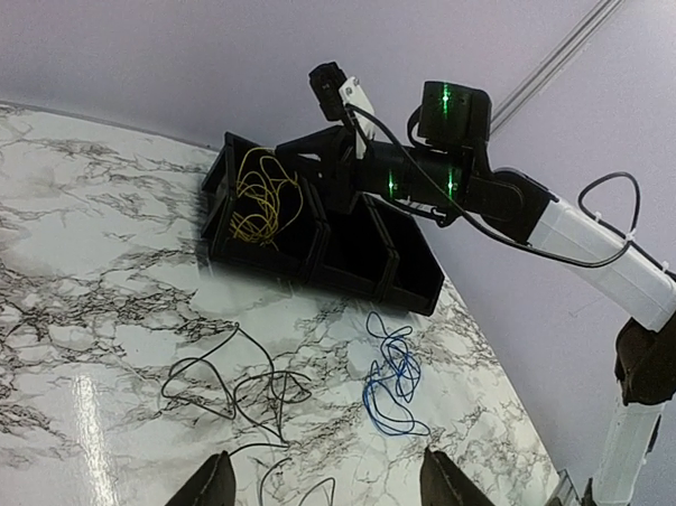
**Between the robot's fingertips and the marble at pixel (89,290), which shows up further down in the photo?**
the robot's fingertips

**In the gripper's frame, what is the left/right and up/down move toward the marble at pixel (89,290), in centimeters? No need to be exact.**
21 cm left, then 5 cm down

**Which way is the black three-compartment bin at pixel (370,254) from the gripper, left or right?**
right

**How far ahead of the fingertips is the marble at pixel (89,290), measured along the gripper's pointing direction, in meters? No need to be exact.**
0.20 m

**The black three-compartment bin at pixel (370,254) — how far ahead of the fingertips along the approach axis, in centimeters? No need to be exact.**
43 cm

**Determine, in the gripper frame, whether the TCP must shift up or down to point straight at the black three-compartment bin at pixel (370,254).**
down

